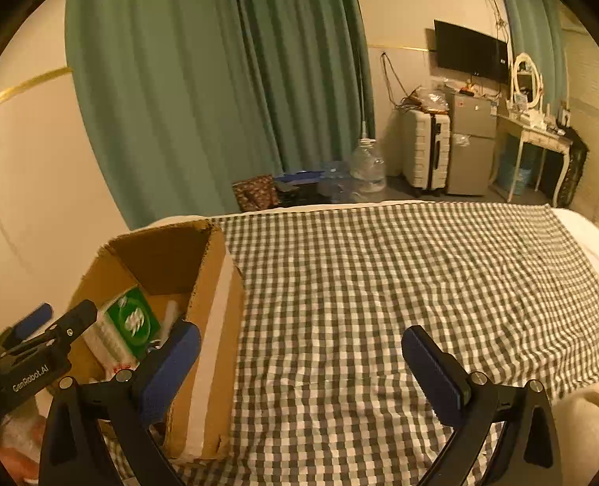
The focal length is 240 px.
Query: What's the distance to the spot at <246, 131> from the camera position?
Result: ~1.6 m.
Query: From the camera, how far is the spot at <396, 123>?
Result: ~1.6 m.
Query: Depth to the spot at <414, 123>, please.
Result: ~1.3 m.
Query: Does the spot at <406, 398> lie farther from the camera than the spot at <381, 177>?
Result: No.
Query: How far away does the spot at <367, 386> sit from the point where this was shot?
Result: ~0.2 m.
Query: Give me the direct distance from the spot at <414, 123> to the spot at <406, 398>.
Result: ~1.6 m.
